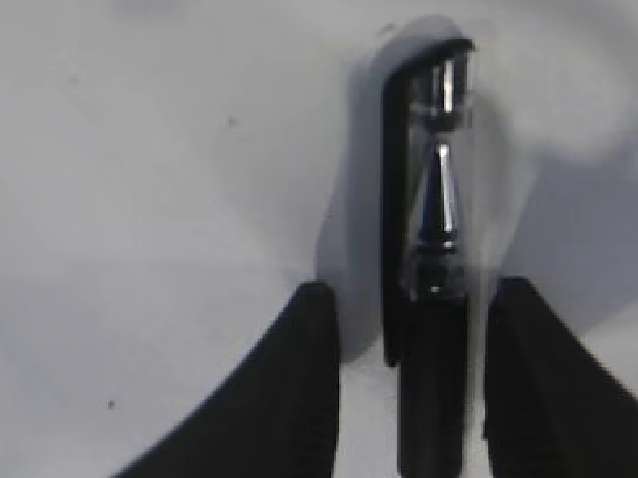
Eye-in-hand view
* **gap fingertips the pen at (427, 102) (mm):** 33
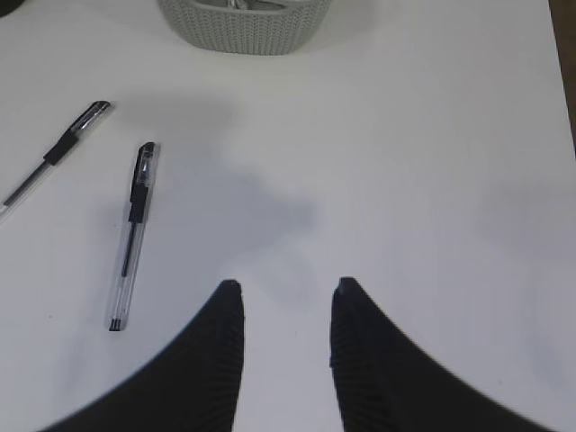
* **gap fingertips the pen at (145, 170) (mm):** 270
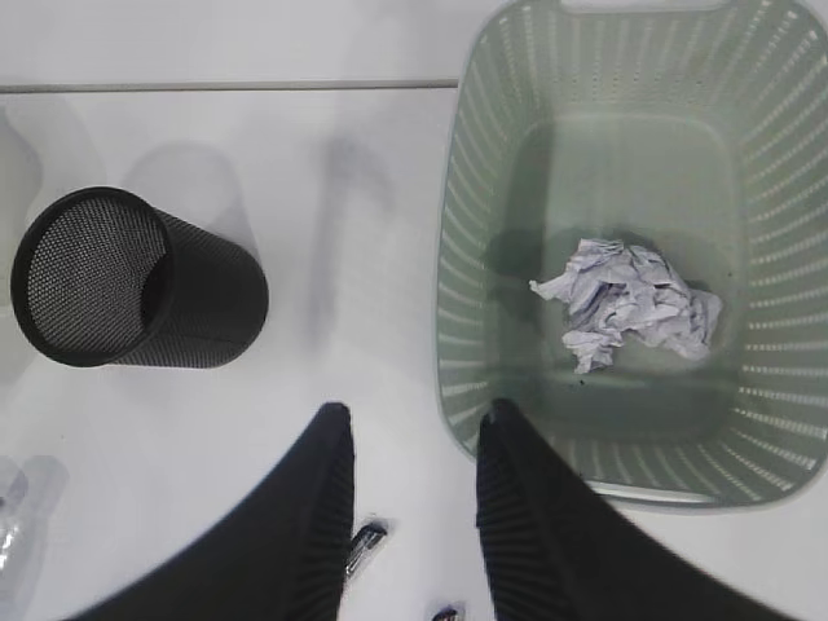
* **gap fingertips the basket at (668, 130) (mm):** 283
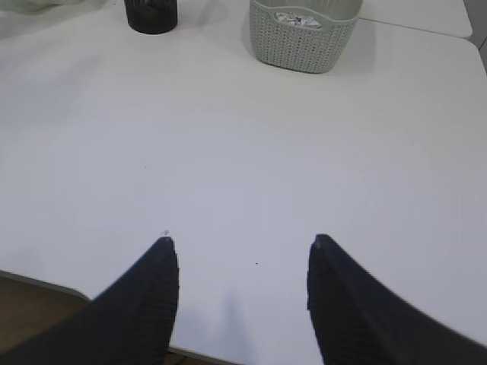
* **gap fingertips the basket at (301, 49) (mm):** 443
